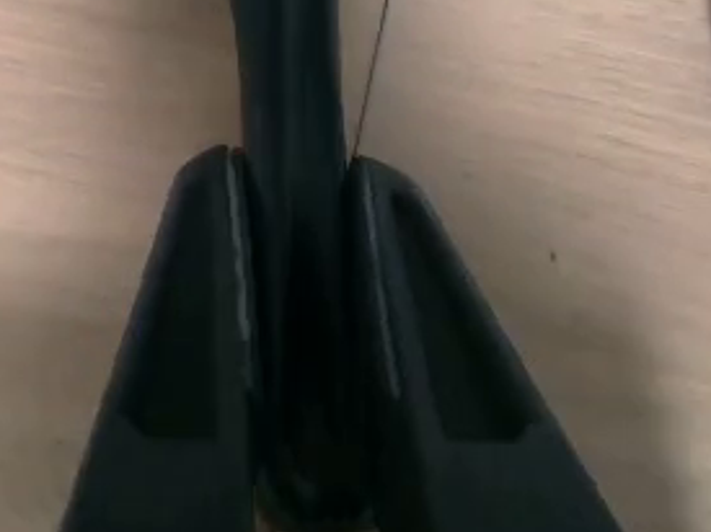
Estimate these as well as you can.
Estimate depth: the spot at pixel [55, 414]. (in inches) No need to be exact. Approx. 6 inches.
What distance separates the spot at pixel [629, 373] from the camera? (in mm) Approx. 154 millimetres.
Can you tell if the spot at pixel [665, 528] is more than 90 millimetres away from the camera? Yes.
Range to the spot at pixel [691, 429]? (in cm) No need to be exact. Approx. 15 centimetres.
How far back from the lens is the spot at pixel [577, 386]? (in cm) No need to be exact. Approx. 15 centimetres.
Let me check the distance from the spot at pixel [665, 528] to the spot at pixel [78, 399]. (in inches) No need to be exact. Approx. 4 inches.
